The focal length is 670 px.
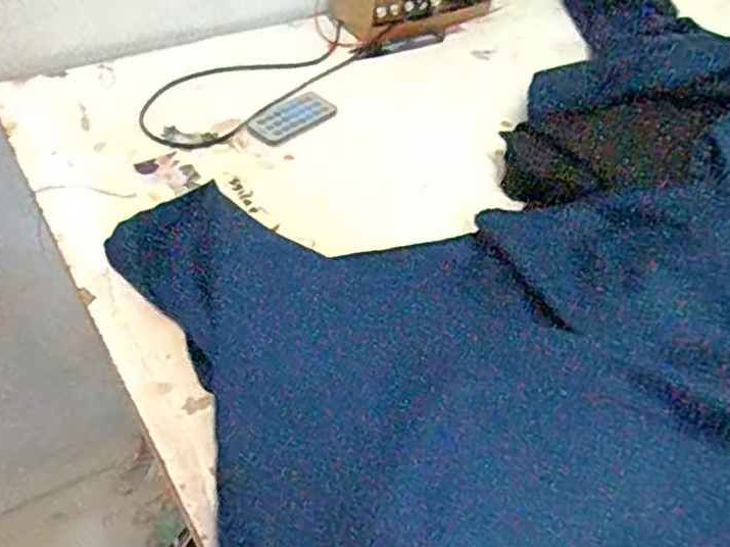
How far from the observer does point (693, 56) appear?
22.68 inches

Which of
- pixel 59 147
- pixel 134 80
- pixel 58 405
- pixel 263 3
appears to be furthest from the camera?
pixel 58 405

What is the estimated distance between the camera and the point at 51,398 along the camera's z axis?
3.324 feet

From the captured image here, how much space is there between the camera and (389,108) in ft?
2.16

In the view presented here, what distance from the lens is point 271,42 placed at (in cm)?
70.6

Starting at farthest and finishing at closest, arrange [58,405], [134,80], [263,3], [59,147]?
[58,405], [263,3], [134,80], [59,147]

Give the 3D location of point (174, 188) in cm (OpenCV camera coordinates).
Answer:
(-15.8, -7.1, 54.6)

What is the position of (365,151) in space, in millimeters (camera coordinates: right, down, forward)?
(0, -114, 627)

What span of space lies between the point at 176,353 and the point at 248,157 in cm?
20.7

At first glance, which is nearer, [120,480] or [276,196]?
[276,196]

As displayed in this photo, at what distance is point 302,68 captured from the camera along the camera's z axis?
674 millimetres

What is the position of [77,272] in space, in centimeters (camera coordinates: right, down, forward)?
(-21.0, 0.0, 47.6)

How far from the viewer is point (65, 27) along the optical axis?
0.63m

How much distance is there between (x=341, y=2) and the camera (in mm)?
727

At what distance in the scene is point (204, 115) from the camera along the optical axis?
0.61 meters

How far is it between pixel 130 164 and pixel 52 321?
19.85 inches

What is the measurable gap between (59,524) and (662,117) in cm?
102.5

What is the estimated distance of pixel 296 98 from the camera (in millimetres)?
633

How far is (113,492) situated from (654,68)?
97.9 centimetres

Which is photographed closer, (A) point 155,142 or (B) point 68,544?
(A) point 155,142

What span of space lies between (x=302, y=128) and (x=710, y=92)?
0.33 meters

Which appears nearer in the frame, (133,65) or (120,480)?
(133,65)

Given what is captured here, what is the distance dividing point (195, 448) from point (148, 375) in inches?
2.48
